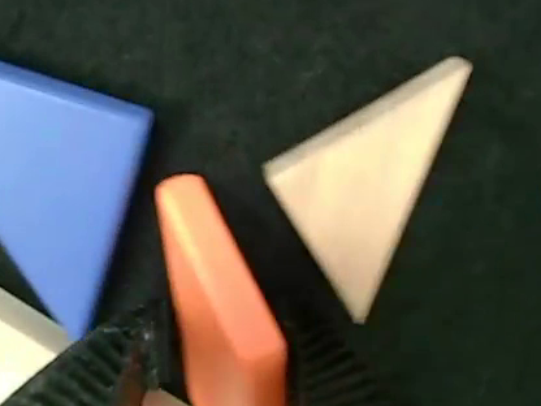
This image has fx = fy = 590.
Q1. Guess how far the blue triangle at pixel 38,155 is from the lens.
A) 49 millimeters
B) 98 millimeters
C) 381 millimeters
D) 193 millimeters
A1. B

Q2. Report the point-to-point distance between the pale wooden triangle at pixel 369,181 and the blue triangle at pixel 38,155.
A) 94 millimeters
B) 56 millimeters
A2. B

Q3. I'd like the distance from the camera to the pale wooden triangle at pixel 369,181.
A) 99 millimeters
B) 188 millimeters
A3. A

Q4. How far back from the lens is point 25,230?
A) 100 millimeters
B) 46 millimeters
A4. A

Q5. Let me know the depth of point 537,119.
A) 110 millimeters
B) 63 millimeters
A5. A

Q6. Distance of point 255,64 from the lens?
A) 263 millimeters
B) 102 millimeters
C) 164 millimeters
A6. B

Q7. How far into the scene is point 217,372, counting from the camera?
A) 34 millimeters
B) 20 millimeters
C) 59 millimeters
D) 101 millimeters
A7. D

